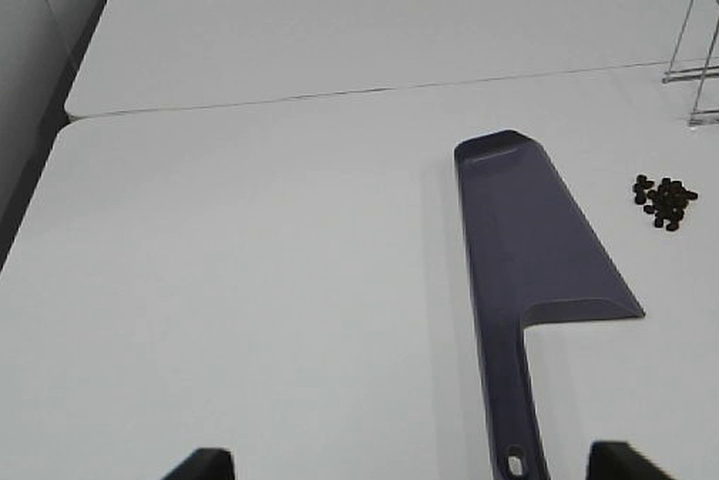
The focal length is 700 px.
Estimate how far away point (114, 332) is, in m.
0.42
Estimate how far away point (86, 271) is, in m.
0.46
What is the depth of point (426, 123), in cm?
54.3
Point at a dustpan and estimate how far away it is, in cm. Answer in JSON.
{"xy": [540, 269], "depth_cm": 43.5}
